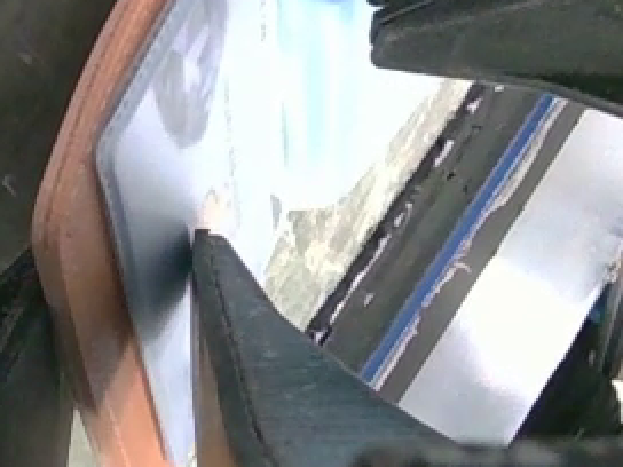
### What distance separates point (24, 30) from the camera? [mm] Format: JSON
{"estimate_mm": 129}

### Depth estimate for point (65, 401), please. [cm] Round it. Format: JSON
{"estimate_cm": 13}

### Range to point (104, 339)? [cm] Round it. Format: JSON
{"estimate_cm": 13}

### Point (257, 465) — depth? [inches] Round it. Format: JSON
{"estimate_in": 3}

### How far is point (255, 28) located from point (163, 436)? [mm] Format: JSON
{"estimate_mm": 69}

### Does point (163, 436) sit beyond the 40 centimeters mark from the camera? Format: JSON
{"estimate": false}

